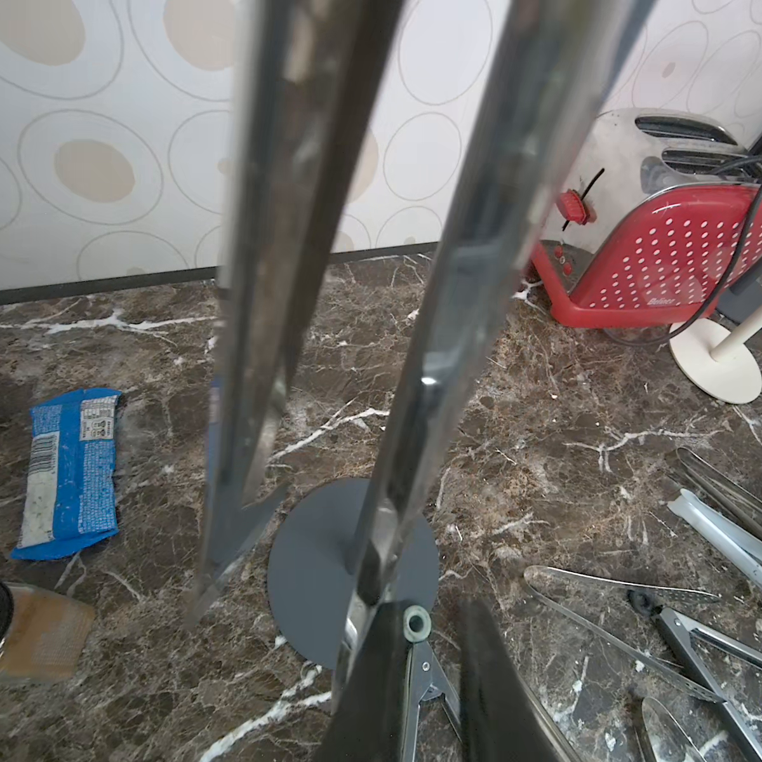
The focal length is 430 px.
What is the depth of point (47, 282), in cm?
44.4
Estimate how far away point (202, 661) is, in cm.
30.1
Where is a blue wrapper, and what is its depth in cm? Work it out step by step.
Pixel: (69, 471)
Endpoints: (64, 556), (70, 392)
Size in pixels = √((70 - 64)² + (556 - 392)²) = 164 px
Physical size ≈ 12.9 cm
Distance from the camera = focal length × physical size / size in pixels = 430 × 12.9 / 164 = 33.8 cm
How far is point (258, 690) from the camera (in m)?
0.299
